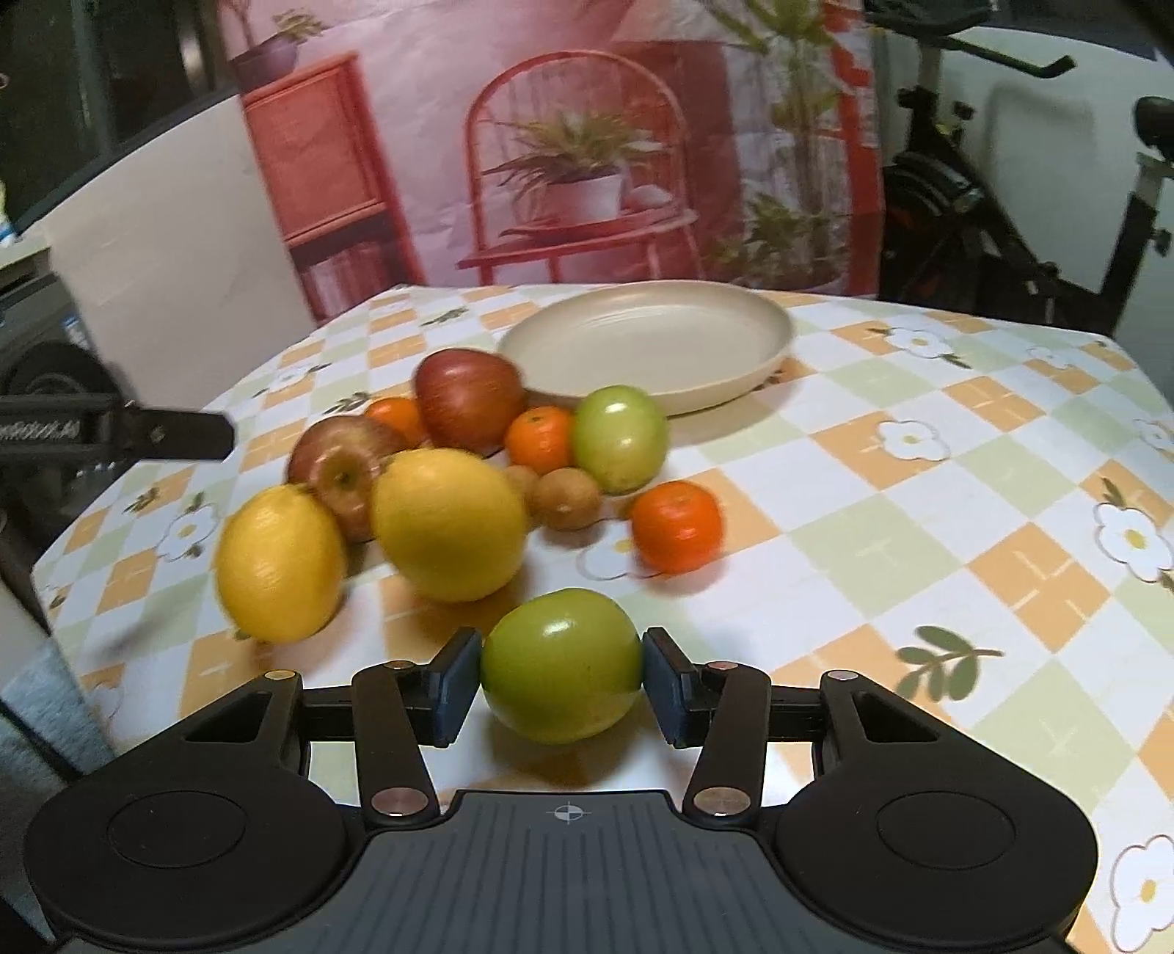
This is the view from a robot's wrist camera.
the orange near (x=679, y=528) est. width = 0.036 metres
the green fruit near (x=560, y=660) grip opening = 0.040 metres
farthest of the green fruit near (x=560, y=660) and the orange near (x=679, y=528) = the orange
